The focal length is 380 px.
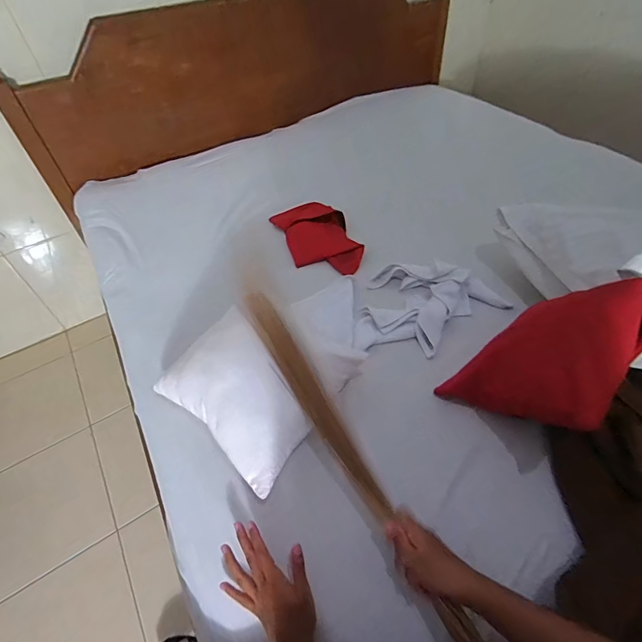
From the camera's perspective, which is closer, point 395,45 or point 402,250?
point 402,250

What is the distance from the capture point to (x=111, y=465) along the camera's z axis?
4.141 ft

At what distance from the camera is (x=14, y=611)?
0.997 metres

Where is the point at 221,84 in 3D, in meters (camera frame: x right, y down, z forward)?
(-0.349, -0.831, 1.340)

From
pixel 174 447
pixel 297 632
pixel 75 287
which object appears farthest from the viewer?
pixel 75 287

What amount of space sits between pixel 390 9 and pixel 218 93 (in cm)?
82.4

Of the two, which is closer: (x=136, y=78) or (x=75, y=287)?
(x=136, y=78)

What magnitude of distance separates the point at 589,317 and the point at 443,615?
42.3 centimetres

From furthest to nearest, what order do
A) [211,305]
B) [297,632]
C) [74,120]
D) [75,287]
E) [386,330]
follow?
[75,287]
[74,120]
[211,305]
[386,330]
[297,632]

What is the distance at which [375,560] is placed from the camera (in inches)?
22.80

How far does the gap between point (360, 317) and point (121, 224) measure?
80.6 cm

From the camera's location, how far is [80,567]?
1.060 meters

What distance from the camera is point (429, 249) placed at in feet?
3.828

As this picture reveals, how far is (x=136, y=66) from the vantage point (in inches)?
48.51

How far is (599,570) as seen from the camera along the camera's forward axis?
0.478m

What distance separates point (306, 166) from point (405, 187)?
15.11 inches

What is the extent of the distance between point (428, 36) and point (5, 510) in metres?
2.390

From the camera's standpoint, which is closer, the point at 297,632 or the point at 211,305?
the point at 297,632

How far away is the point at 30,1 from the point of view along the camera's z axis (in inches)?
41.52

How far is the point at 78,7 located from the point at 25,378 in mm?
1330

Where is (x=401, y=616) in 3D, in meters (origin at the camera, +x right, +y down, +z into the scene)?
(0.115, 0.423, 0.547)

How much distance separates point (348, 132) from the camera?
1.323 m

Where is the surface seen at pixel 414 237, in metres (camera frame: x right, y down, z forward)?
(0.296, -0.263, 1.205)
